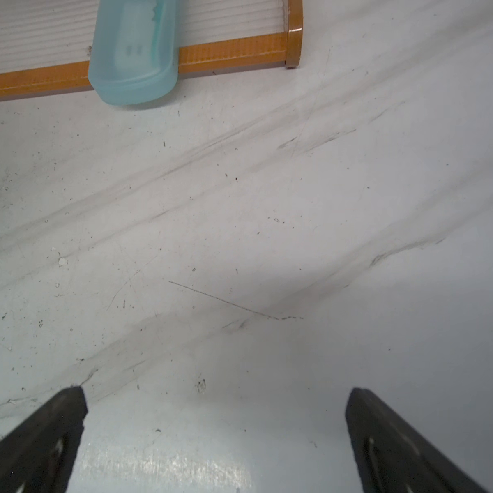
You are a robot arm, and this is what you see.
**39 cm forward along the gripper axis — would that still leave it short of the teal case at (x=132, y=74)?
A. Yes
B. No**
B. No

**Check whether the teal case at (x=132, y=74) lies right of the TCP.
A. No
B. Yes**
A. No

